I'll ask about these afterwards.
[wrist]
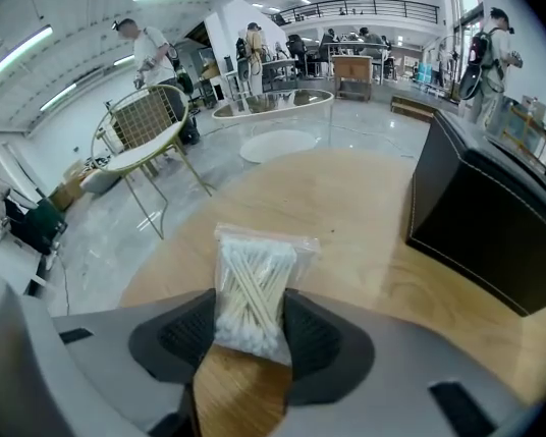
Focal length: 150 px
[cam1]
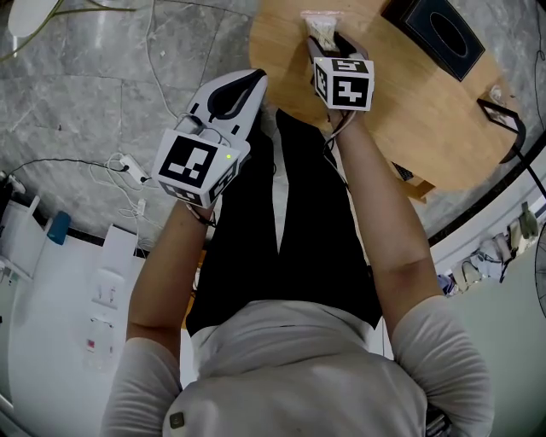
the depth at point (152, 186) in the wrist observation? Maybe 1183 mm.
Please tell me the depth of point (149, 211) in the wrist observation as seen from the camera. About 954 mm.
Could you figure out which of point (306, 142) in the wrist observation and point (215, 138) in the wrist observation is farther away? Point (215, 138) in the wrist observation, it's more distant.
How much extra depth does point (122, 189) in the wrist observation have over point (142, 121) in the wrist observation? Around 353 mm, I think.
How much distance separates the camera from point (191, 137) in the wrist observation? I'd say 1715 mm.
